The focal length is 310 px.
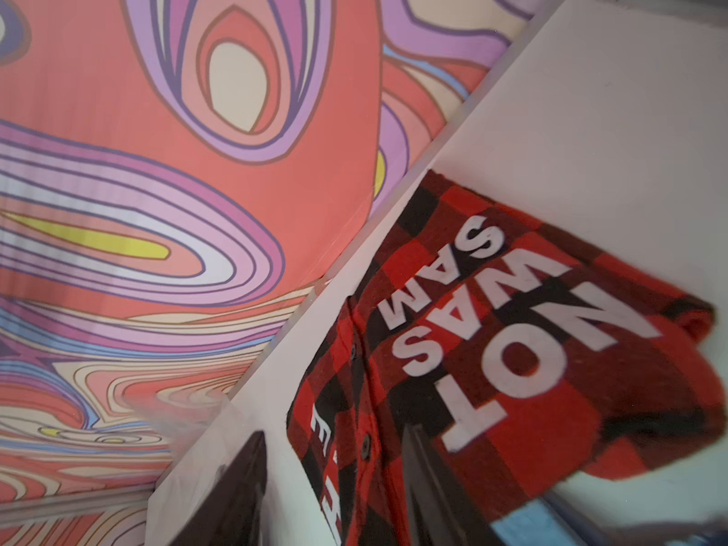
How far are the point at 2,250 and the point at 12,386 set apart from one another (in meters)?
0.26

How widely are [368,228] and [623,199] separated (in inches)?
9.43

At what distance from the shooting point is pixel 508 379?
0.15m

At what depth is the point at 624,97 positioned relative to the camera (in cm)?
21.1

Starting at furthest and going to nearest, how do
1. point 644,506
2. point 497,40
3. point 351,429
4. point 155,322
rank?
point 155,322 → point 497,40 → point 351,429 → point 644,506

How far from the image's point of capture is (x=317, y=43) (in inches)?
9.93

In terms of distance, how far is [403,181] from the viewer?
35.7cm

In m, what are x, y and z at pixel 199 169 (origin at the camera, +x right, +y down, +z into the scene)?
(-0.162, -0.095, 0.288)

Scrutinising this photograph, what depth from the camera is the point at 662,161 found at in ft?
0.62

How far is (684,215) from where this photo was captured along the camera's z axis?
17.8cm

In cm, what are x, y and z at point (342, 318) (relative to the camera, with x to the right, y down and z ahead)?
(-2.3, 4.2, 30.5)

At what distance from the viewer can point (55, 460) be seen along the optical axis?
555mm

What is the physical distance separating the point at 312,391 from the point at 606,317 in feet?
0.83

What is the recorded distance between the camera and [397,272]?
0.26 meters

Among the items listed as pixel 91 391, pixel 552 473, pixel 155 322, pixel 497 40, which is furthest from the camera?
pixel 91 391

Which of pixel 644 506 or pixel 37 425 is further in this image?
pixel 37 425

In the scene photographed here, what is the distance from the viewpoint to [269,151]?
0.981 feet

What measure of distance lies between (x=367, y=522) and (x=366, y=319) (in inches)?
5.00

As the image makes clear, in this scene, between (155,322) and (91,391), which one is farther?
(91,391)

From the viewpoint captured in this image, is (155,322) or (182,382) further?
(182,382)

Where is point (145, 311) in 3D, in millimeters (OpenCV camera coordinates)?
(-292, 48, 384)

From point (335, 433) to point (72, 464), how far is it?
2.328 ft

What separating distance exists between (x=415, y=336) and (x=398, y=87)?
8.96 inches
